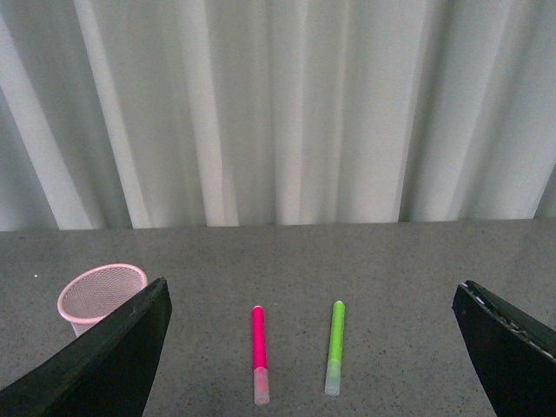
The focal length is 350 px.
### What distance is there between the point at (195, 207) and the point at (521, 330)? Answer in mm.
677

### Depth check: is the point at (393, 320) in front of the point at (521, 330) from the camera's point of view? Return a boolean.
false

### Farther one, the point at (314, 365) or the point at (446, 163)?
point at (446, 163)

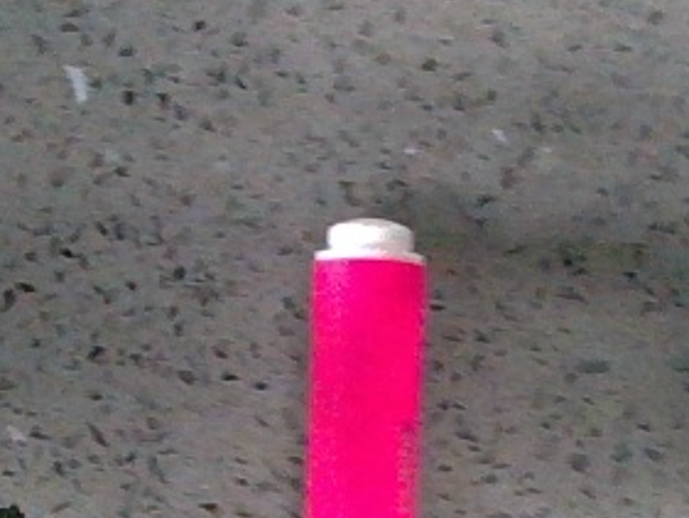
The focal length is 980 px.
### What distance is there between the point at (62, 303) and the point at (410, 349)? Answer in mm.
53

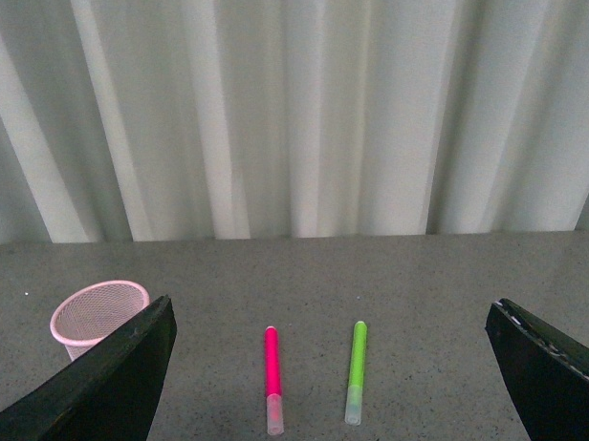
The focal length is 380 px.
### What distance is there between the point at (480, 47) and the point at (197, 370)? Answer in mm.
584

